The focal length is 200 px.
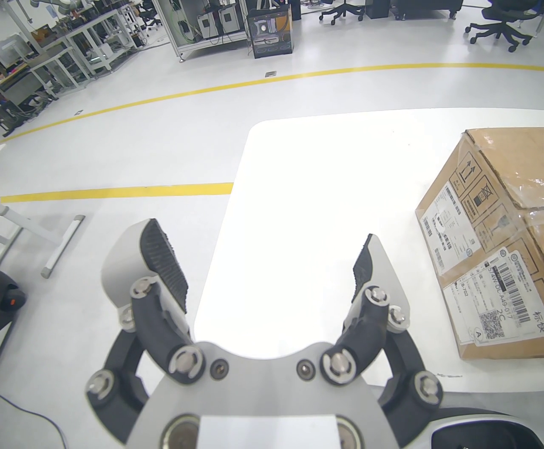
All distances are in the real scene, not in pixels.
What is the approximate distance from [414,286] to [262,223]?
0.273 metres

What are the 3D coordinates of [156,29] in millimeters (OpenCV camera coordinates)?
(-2443, -4428, 4237)

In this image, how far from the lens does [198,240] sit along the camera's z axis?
3.741 feet

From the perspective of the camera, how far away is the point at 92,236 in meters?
1.313

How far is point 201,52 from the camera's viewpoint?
281.5 cm

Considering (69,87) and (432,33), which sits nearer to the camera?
(432,33)

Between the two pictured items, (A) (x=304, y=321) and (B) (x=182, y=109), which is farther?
(B) (x=182, y=109)

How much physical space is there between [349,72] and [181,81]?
6.225ft

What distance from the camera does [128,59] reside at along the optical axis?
134.78 inches

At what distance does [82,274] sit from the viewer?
3.812 feet

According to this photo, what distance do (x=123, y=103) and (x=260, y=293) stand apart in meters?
3.097

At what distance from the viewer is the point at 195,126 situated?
1776mm

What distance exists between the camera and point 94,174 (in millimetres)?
1687

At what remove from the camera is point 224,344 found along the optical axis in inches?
11.95

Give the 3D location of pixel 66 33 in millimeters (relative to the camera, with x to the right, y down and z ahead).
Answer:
(-3203, -3097, 2788)

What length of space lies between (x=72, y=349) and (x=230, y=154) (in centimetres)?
146.1

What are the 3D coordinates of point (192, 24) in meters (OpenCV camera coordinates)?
(-0.932, -2.599, 2.437)

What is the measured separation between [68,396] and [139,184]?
4.215 feet

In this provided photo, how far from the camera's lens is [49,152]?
2.125 m

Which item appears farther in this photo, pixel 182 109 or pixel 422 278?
pixel 182 109

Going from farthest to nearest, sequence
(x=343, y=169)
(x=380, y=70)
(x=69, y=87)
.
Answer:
(x=69, y=87) > (x=380, y=70) > (x=343, y=169)

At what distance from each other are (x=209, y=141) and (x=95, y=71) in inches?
142.83

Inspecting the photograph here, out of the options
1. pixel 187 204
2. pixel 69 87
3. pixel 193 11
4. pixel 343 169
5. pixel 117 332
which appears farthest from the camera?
pixel 69 87
